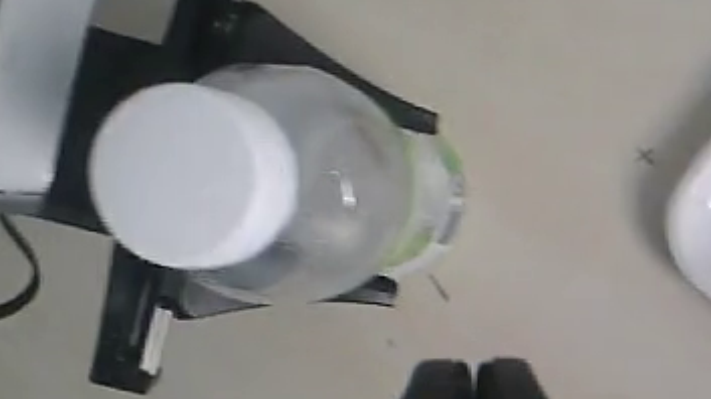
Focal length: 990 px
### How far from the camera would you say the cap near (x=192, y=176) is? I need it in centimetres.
Around 21.2cm.

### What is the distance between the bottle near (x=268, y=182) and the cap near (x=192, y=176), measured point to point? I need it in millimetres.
I'd say 16mm.

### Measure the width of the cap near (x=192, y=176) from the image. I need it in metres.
Roughly 0.044m.

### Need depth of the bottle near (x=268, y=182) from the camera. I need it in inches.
The camera is 8.4in from the bottle near (x=268, y=182).

